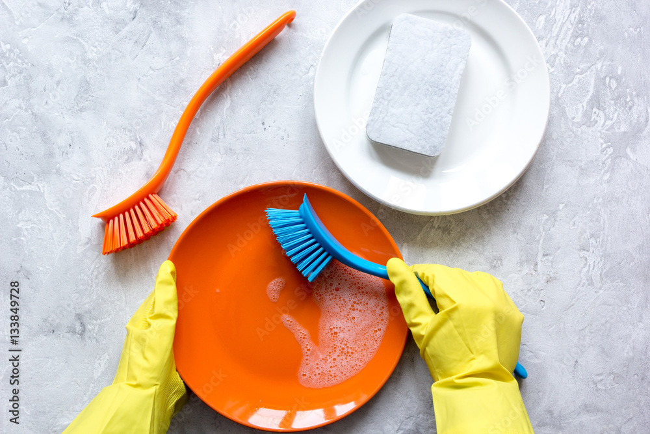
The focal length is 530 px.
Prompt: Depth to the orange dish brush at (x=145, y=200), please. (Unit: cm)
Response: 51.5 cm.

Prompt: what is distance of the long orange brush handle at (x=192, y=112) to the camera
(Unit: cm)
Response: 51.6 cm.

Prompt: Work out how far the blue scrub brush at (x=323, y=247) is from the camera's viewpoint. (Unit: cm)
Response: 49.8 cm.

Prompt: Please estimate how far the spot at pixel (x=72, y=190) lies from the orange dish brush at (x=145, y=200). (Unit: cm)
Response: 8.3 cm.

Prompt: what's the real distance the long orange brush handle at (x=192, y=112) to the blue brush handle at (x=355, y=259)
(Unit: cm)
Response: 21.4 cm.

Prompt: What's the camera depth reading for the spot at pixel (x=72, y=190)? (Unit: cm)
Response: 53.4 cm.

Prompt: How far apart are the spot at pixel (x=325, y=126) and the blue scrub brush at (x=323, y=247) in real space, point to point? (Unit: cm)
Response: 11.5 cm.

Prompt: Next, the distance between the white sponge at (x=418, y=85) and the spot at pixel (x=106, y=280). (Unit: cm)
Response: 36.2 cm.

